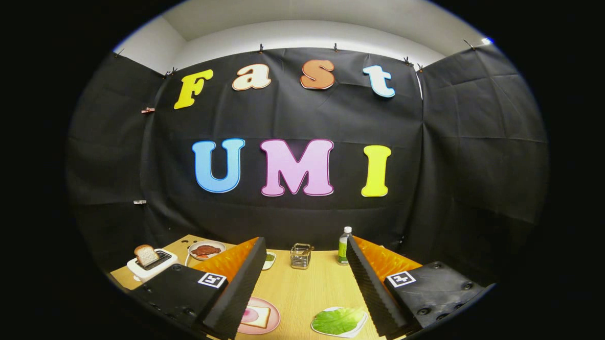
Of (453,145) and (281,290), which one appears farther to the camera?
(453,145)

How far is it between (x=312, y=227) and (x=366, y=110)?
0.78 meters

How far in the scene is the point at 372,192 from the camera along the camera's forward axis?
83.1 cm

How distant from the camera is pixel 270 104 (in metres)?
0.82

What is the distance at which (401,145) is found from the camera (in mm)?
833

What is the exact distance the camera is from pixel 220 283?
0.192ft

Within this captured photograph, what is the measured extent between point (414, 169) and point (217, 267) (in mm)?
1047

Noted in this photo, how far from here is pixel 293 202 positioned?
818 mm

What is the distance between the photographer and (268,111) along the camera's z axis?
819 mm

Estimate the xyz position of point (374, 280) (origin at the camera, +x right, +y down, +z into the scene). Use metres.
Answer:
(0.040, 0.073, 0.069)

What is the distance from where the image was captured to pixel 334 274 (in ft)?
1.72

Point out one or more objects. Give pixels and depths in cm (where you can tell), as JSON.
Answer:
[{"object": "wooden table", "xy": [305, 287], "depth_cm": 45.1}, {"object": "green label", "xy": [343, 246]}, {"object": "small dish", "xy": [269, 259]}, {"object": "white toaster", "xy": [153, 267]}, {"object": "small white tray", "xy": [357, 330]}, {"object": "pink plate", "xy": [272, 322]}]

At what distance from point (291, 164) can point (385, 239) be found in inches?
29.67

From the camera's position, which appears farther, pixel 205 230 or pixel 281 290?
pixel 205 230

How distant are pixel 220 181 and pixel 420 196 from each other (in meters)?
1.14

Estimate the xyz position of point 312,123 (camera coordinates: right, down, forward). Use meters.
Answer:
(0.050, -0.270, 0.821)

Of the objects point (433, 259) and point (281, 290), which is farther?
point (433, 259)

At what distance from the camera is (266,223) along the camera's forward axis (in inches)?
32.12
